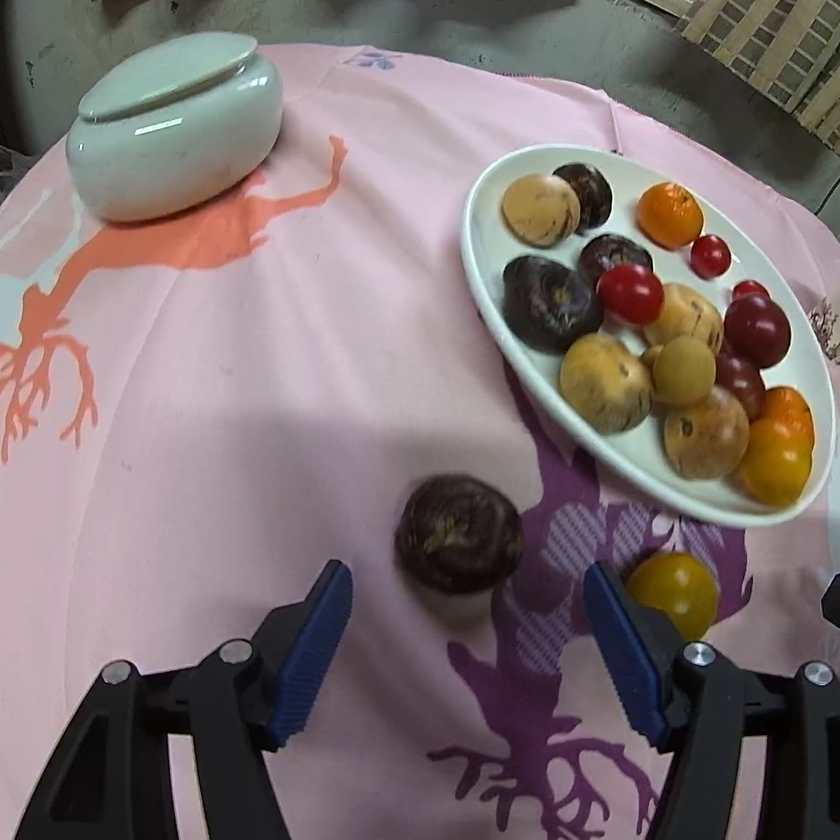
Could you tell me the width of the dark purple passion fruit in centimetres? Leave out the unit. 4.2
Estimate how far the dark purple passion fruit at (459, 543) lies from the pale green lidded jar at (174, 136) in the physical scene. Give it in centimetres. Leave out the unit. 23.1
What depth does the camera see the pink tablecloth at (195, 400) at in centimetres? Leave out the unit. 14.9
